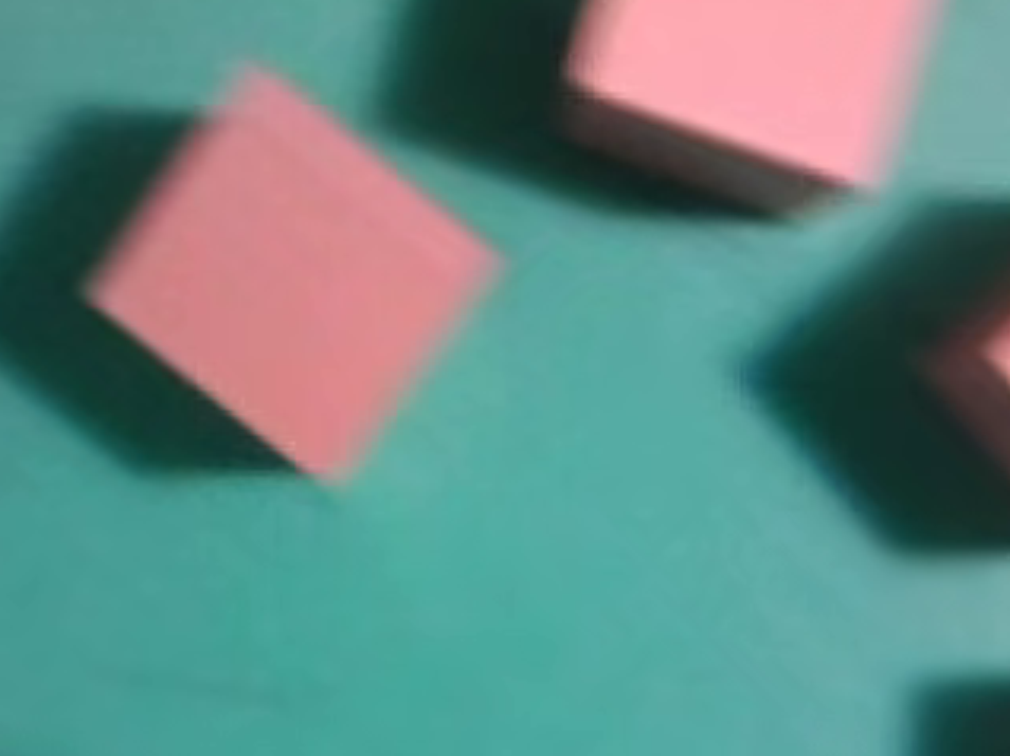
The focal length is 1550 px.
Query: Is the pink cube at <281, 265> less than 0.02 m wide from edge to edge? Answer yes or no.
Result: no
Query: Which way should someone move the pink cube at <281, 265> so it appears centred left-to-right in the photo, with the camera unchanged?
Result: right
